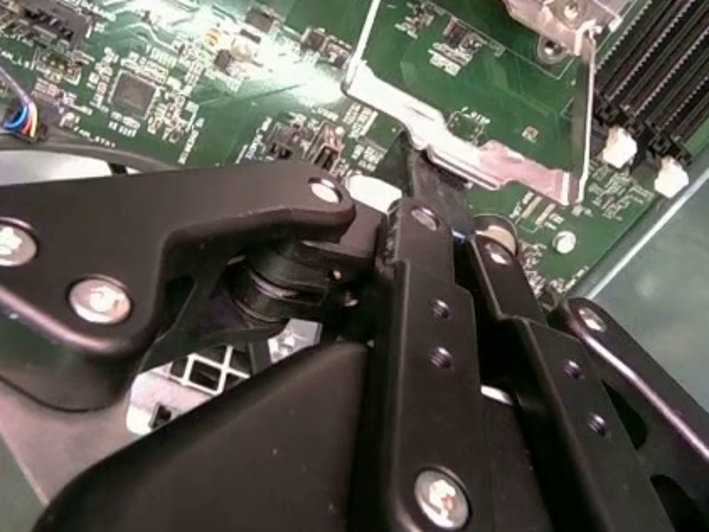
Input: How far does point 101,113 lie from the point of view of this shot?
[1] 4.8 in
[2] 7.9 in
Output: 2
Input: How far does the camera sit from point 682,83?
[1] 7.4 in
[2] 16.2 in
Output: 1
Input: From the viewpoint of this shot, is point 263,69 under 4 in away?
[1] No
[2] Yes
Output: 1
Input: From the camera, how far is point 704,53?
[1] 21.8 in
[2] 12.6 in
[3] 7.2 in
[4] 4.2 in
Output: 3
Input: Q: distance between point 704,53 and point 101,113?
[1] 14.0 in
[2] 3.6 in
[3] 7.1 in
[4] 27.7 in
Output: 3
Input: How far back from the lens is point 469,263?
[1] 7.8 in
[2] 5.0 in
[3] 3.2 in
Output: 2
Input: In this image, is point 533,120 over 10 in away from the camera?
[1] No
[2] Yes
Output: 1
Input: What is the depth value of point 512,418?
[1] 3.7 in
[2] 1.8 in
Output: 1
